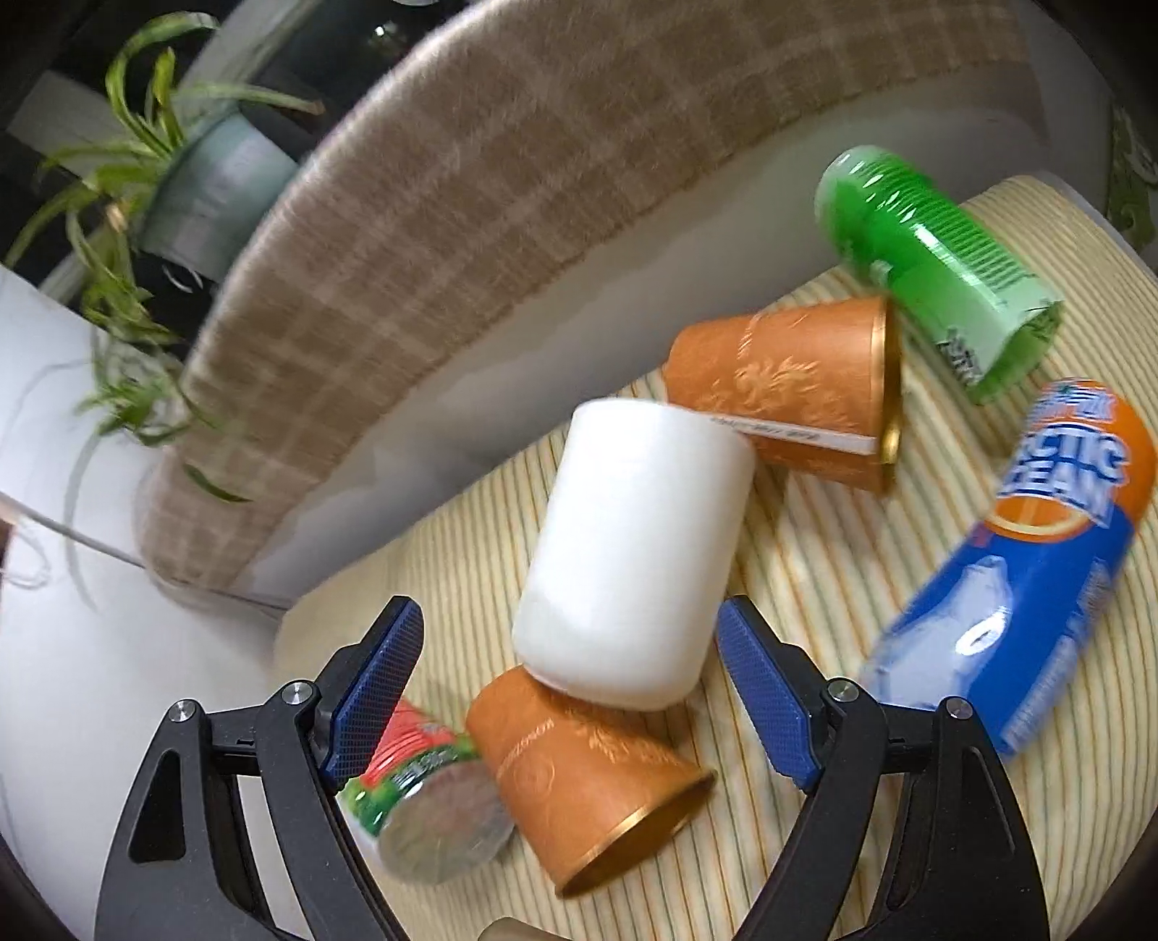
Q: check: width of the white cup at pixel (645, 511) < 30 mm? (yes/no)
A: No.
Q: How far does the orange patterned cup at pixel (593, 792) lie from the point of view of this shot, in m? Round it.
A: 0.11 m, roughly.
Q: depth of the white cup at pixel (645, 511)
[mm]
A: Around 133 mm.
